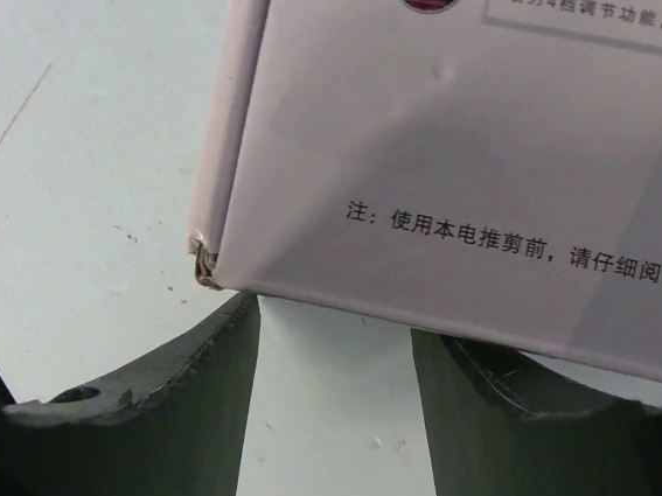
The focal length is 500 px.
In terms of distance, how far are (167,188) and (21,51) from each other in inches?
2.68

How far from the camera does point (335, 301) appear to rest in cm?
9.7

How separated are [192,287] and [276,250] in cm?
7.2

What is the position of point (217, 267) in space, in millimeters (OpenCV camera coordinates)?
(-22, 4, 99)

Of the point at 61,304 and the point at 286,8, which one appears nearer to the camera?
the point at 286,8

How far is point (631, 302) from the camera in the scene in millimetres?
88

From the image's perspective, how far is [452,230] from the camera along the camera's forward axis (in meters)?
0.09

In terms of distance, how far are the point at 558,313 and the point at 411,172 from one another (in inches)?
1.45

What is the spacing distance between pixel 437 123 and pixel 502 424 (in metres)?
0.05

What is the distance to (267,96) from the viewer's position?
0.09 meters

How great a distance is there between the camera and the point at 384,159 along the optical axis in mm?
92

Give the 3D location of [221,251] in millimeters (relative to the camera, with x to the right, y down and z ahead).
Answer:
(-21, 1, 99)

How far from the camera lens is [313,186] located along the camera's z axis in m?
0.10

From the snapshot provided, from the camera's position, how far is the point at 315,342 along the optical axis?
0.16 metres

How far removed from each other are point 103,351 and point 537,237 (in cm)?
13.8

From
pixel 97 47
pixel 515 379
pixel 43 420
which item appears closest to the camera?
pixel 43 420

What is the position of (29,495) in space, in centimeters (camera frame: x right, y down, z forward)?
(-2.6, 2.2, 4.4)

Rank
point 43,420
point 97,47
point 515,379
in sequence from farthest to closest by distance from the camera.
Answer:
point 97,47, point 515,379, point 43,420

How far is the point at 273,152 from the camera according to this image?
0.312 feet

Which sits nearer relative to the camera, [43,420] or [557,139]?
[43,420]

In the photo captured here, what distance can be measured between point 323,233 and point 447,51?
4.0 centimetres

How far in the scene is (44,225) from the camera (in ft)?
0.54
